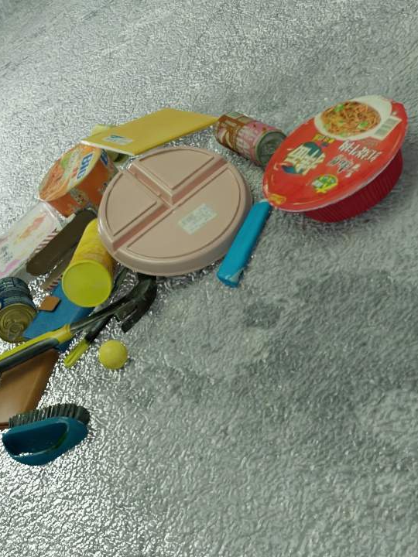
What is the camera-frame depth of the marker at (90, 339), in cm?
106.4
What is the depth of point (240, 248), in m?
0.95
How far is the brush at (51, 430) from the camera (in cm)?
93.9
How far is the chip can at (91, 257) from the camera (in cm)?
108.6
